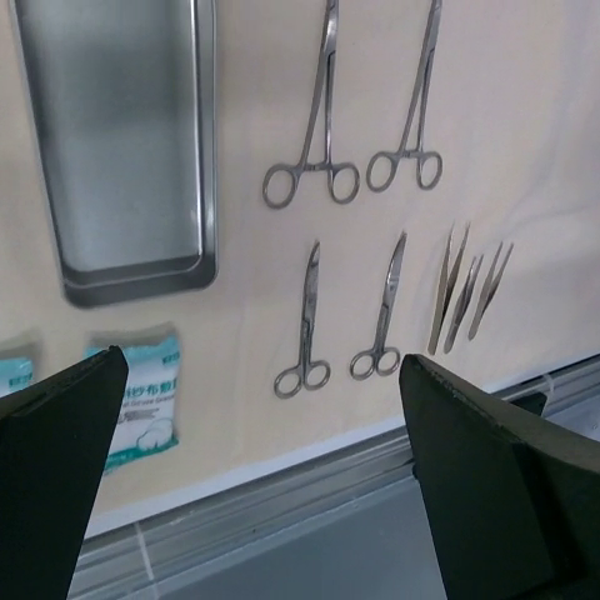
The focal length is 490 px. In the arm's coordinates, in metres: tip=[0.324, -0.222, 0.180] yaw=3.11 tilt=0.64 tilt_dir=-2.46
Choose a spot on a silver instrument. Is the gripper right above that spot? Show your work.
Silver instrument: at (325, 74)
Spot straight below the gripper: (128, 214)
Offset right in the image ≈ 0.129 m
Offset up in the image ≈ 0.072 m
Image right, in the arm's axes = (cos(yaw), sin(yaw)) = (cos(3.11), sin(3.11)) = (-1.000, 0.032)
Image up, in the arm's axes = (-sin(yaw), cos(yaw)) = (-0.032, -1.000)
Move = offset right × image right + offset up × image up = 0.129 × (-1.000, 0.032) + 0.072 × (-0.032, -1.000) = (-0.131, -0.068) m
Target = tip + move = (0.324, -0.222) + (-0.131, -0.068) = (0.193, -0.290) m
Distance to move = √((-0.131)² + (-0.068)²) = 0.148 m
Lined up (within 0.02 m)? 0.148 ≥ 0.02, so no
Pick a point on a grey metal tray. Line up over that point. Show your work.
Grey metal tray: at (120, 71)
Spot straight below the gripper: (128, 214)
Offset right in the image ≈ 0.006 m
Offset up in the image ≈ 0.075 m
Image right, in the arm's axes = (cos(yaw), sin(yaw)) = (cos(3.11), sin(3.11)) = (-1.000, 0.032)
Image up, in the arm's axes = (-sin(yaw), cos(yaw)) = (-0.032, -1.000)
Move = offset right × image right + offset up × image up = 0.006 × (-1.000, 0.032) + 0.075 × (-0.032, -1.000) = (-0.008, -0.075) m
Target = tip + move = (0.324, -0.222) + (-0.008, -0.075) = (0.316, -0.297) m
Distance to move = √((-0.008)² + (-0.075)²) = 0.075 m
Lined up already (within 0.02 m)? 0.075 ≥ 0.02, so no
